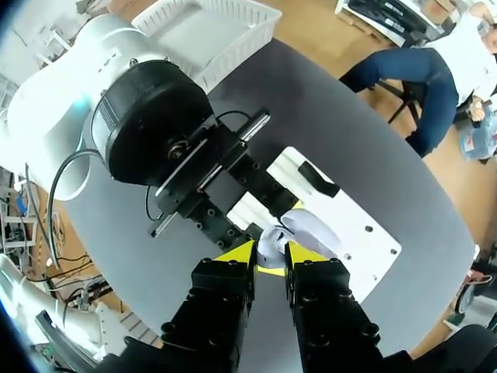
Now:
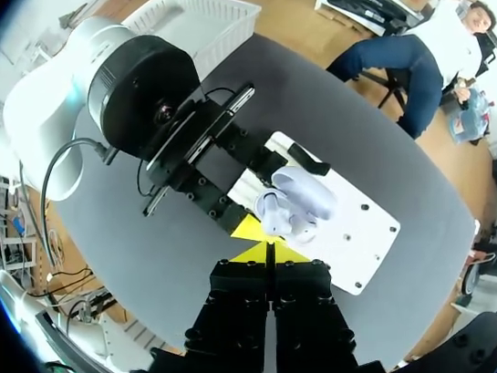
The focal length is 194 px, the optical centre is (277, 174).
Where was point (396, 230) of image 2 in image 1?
[396, 252]
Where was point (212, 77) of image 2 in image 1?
[227, 82]
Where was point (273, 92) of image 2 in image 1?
[288, 104]
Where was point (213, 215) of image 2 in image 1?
[221, 245]
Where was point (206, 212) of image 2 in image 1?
[214, 241]
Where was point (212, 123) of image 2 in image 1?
[224, 154]
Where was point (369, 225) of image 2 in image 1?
[371, 247]
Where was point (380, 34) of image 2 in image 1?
[400, 44]
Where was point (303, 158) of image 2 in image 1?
[313, 178]
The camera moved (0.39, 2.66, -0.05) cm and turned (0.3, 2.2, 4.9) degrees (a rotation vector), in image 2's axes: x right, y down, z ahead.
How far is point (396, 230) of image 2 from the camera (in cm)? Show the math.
Match in image 1: (396, 252)
Lens distortion: too large to triangulate
Estimated depth ≈ 30.5 cm
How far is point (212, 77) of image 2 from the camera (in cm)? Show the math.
Match in image 1: (227, 82)
Lens distortion: too large to triangulate
Estimated depth ≈ 32.9 cm
